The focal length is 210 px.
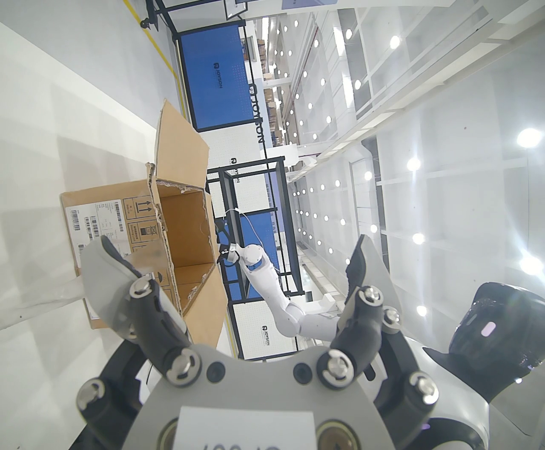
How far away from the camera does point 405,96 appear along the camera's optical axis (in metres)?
3.242

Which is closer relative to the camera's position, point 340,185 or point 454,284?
point 454,284

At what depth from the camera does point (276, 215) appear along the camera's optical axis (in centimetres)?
325.1

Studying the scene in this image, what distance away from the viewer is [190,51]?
2994 mm

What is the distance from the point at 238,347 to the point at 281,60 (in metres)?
6.877

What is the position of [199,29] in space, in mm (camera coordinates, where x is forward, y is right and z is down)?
(2946, -944, -3069)

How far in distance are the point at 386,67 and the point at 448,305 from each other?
4.445 meters

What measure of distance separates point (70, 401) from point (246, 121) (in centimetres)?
340.4

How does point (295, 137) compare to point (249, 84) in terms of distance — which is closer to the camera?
point (249, 84)

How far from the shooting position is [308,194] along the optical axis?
677.7 centimetres

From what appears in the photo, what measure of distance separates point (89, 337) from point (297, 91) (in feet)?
22.754

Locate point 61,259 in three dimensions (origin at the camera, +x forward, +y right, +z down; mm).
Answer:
(297, -306, 47)

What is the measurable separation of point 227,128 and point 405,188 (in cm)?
359.6

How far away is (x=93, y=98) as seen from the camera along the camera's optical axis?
404mm

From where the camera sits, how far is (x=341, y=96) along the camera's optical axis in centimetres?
460.9

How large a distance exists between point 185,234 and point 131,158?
0.249 meters

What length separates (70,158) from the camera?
33.5cm

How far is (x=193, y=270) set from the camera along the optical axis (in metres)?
0.599

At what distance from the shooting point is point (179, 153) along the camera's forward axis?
0.379 m

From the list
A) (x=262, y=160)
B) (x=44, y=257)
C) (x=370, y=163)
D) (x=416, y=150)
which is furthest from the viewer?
(x=370, y=163)

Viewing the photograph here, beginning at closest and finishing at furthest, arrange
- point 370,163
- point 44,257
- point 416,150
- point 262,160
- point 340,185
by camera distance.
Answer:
point 44,257, point 262,160, point 416,150, point 370,163, point 340,185

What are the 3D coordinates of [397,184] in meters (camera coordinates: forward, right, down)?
(4.160, 2.850, -0.927)

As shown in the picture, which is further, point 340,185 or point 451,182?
point 340,185
